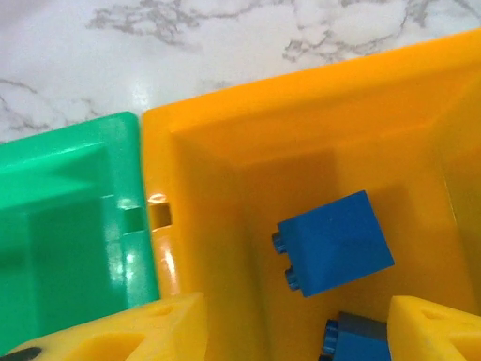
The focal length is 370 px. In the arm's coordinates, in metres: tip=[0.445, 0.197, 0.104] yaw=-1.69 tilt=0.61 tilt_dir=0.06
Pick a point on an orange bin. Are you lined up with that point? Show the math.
Orange bin: pixel (465, 206)
Where the gripper would land if it went straight down: (314, 287)
Offset right in the picture: about 0.064 m
Offset up in the picture: about 0.032 m
Picture right, in the arm's axes = (cos(yaw), sin(yaw)) = (cos(-1.69), sin(-1.69)) = (-0.119, -0.993)
Picture up, in the arm's axes = (-sin(yaw), cos(yaw)) = (0.993, -0.119)
Move = offset right * picture right + offset up * picture up = 0.064 * (-0.119, -0.993) + 0.032 * (0.993, -0.119) = (0.024, -0.067) m
Target = tip + move = (0.445, 0.197) + (0.024, -0.067) = (0.469, 0.130) m
Distance to move = sqrt(0.024^2 + (-0.067)^2) = 0.071 m
Lined up (within 0.02 m)? 0.071 >= 0.02, so no
